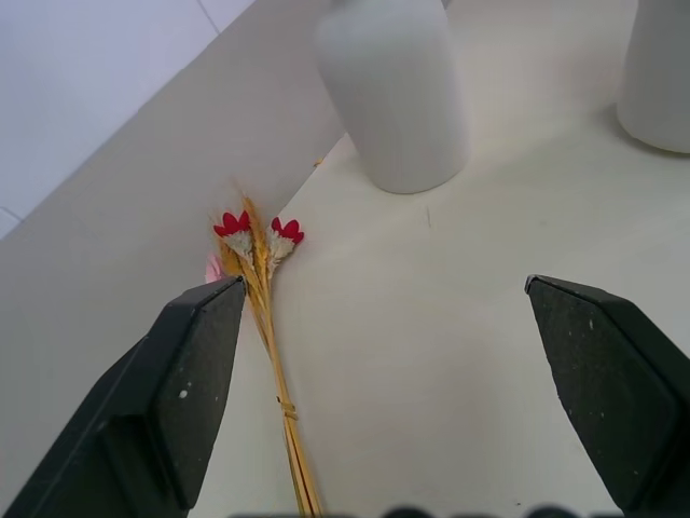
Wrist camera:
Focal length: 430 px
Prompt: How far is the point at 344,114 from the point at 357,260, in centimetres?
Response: approximately 8.8 centimeters

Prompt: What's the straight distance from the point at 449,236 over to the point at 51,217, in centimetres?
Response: approximately 48.5 centimeters

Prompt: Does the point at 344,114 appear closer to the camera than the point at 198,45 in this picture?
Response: yes

